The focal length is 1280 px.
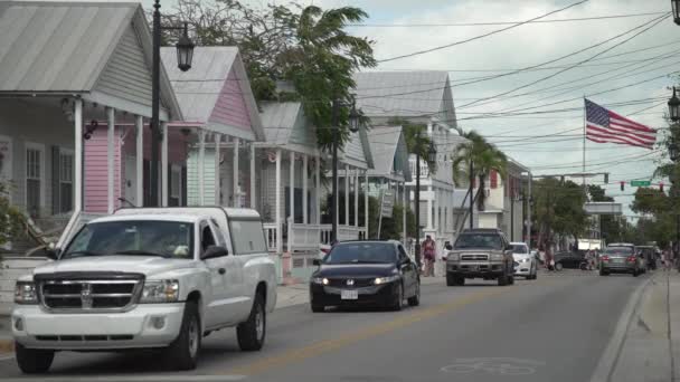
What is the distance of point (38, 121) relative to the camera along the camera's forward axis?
31.6 metres

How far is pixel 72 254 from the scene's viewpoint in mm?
15695

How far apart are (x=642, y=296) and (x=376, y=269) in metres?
11.3

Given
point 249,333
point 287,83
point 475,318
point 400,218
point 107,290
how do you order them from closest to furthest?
point 107,290, point 249,333, point 475,318, point 287,83, point 400,218

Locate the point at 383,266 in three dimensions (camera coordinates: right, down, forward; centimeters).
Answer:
(91, 160, 2716)

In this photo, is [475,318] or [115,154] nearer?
[475,318]

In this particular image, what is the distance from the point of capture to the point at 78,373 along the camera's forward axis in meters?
15.0

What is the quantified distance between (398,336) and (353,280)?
6.45 meters

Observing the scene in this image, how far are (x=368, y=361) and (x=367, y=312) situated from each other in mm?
11088

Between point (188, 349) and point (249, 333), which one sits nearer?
point (188, 349)

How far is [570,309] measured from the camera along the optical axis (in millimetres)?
28188

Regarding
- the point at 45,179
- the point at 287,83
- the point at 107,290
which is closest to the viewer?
the point at 107,290

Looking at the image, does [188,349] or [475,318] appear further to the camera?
[475,318]

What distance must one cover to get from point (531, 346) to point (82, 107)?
14.0 metres

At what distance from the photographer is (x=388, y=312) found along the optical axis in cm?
2716

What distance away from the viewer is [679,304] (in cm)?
2981

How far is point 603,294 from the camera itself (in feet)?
119

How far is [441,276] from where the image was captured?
62.9 m

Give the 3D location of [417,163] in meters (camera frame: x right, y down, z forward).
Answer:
(3.46, -1.22, 57.09)

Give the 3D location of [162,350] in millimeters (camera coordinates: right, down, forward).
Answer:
(-2056, 1848, 14852)

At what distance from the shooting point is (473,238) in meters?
43.8

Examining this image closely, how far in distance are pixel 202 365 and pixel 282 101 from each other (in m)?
35.4

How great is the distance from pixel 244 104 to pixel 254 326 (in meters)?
24.0
